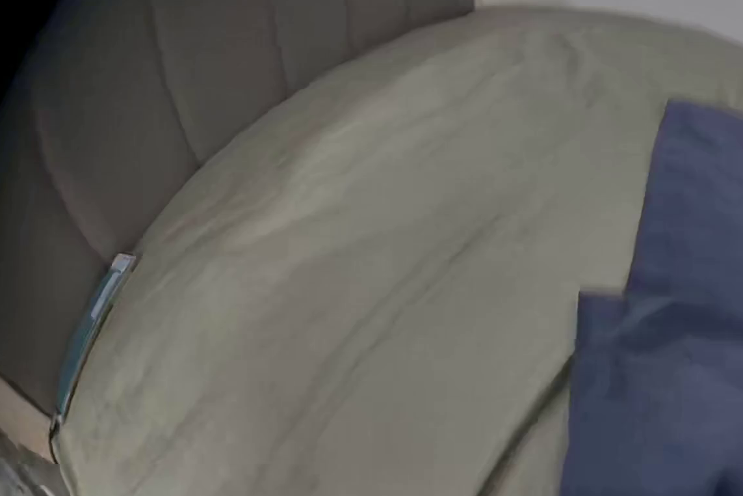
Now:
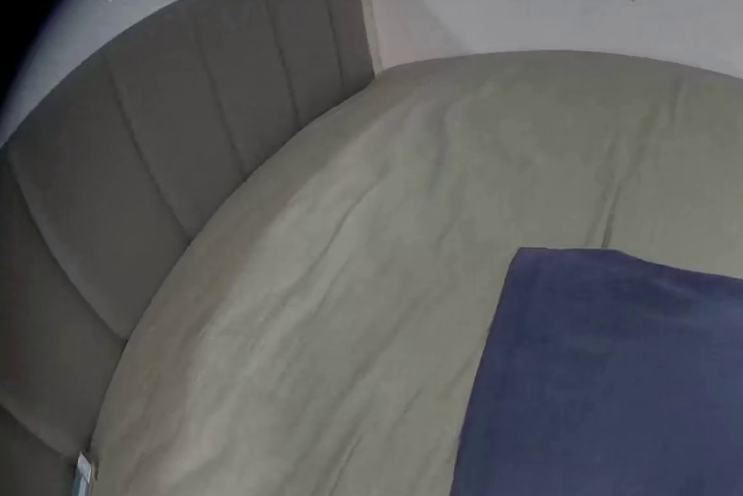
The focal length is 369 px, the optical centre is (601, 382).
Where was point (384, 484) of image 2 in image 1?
[547, 234]
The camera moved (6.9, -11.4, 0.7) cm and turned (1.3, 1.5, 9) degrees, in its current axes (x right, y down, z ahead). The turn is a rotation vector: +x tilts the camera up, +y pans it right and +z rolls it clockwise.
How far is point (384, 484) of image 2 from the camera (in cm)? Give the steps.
In image 1: (547, 234)
Lens distortion: too large to triangulate
Depth by eye ≈ 16.2 cm
